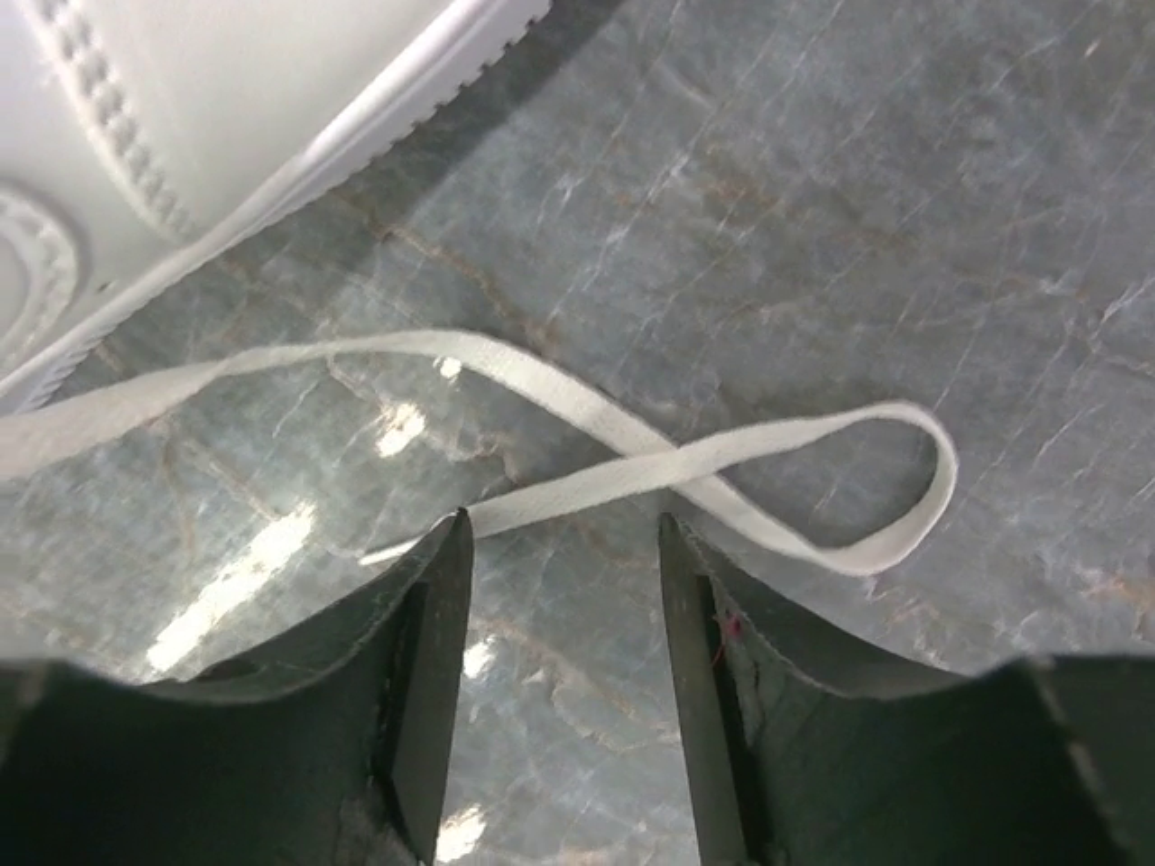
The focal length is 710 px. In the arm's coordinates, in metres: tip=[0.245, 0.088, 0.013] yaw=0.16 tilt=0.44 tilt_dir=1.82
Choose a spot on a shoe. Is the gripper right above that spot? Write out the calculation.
Shoe: pixel (170, 125)
Where the gripper would land: (566, 522)
Offset right in the image: about -0.040 m
Offset up in the image: about 0.079 m
Image right, in the arm's axes = (cos(yaw), sin(yaw)) = (cos(0.16), sin(0.16)) = (0.987, 0.159)
Image up, in the arm's axes = (-sin(yaw), cos(yaw)) = (-0.159, 0.987)
Move = offset right * image right + offset up * image up = -0.040 * (0.987, 0.159) + 0.079 * (-0.159, 0.987) = (-0.052, 0.072) m
Goal = tip + move = (0.245, 0.088) + (-0.052, 0.072) = (0.193, 0.160) m
Length of the move = sqrt((-0.052)^2 + 0.072^2) = 0.089 m
Lined up (within 0.02 m)? 0.089 >= 0.02, so no
